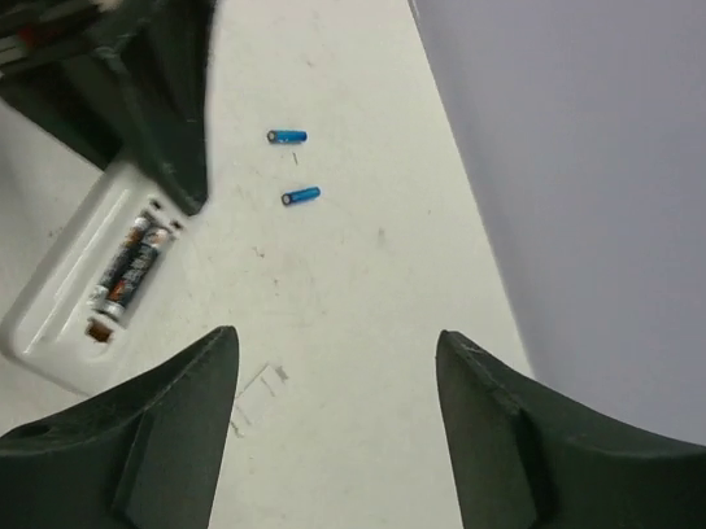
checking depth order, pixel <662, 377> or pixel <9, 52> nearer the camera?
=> Pixel <9, 52>
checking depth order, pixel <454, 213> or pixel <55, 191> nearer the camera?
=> Pixel <55, 191>
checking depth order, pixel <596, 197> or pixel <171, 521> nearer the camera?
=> Pixel <171, 521>
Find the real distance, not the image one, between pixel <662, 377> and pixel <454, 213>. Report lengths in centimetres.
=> 35cm
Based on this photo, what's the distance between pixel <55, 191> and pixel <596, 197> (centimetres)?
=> 63cm
